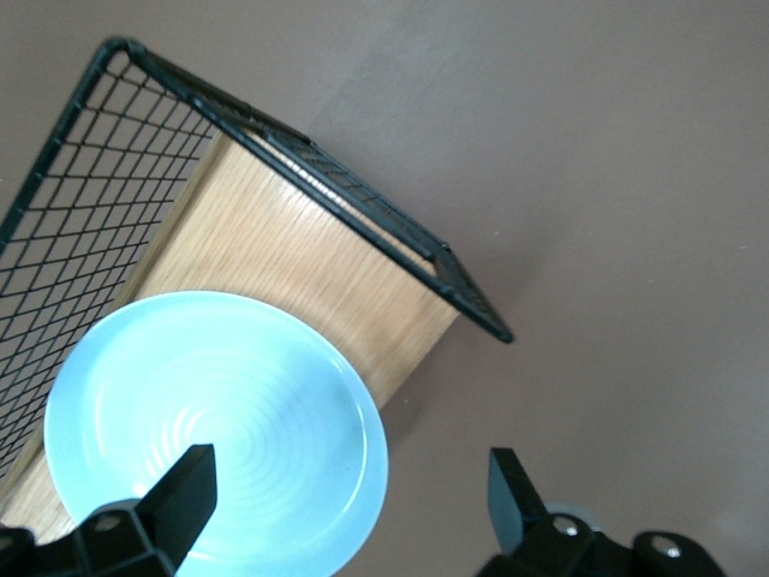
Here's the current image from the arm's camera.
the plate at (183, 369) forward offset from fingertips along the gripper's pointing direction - 0.089 m
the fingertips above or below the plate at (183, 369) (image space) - below
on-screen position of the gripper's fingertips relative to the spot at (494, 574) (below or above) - above
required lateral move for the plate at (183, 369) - left
